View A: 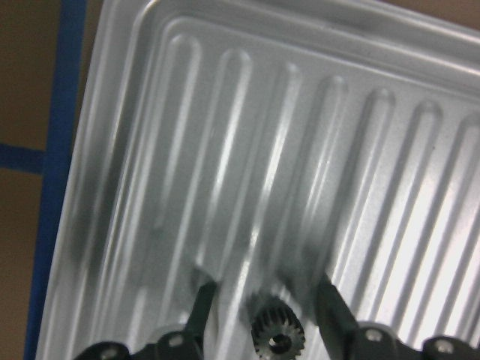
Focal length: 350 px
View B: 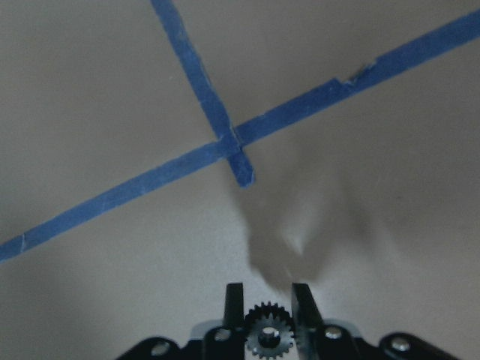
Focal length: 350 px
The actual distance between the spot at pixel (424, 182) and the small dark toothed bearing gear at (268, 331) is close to 9 cm.
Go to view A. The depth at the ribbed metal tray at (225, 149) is 14 cm.
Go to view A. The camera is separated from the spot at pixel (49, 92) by 14 cm.
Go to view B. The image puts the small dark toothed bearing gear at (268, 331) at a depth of 15 cm.
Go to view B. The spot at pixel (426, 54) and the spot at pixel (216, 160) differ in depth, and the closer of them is the spot at pixel (426, 54).
